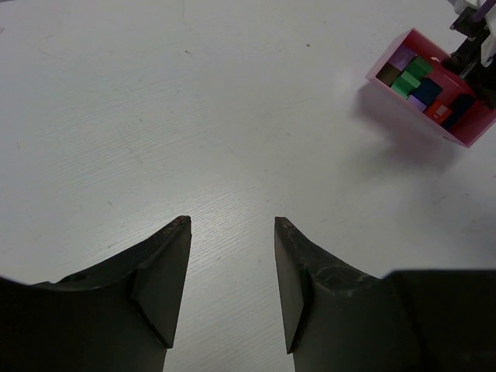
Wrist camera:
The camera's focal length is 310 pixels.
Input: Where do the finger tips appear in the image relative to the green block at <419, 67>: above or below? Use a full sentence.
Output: In the image, the finger tips are below the green block at <419, 67>.
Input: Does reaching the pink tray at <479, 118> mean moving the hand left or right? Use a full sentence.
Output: To center on the pink tray, the arm must translate right.
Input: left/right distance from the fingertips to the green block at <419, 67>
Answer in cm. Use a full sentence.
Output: The lateral move that lines the hand up with the green block at <419, 67> is 25.4cm right.
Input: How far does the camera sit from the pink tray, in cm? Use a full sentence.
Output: Relative to the camera, the pink tray sits at a depth of 41.2cm.
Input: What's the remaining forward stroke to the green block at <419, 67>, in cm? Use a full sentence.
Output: The forward offset of the green block at <419, 67> from the gripper's fingertips along the gripper's pointing direction is 32.2cm.
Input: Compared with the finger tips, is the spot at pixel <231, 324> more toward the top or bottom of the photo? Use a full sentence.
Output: The spot at pixel <231, 324> is nearer the bottom of the photo than the finger tips.
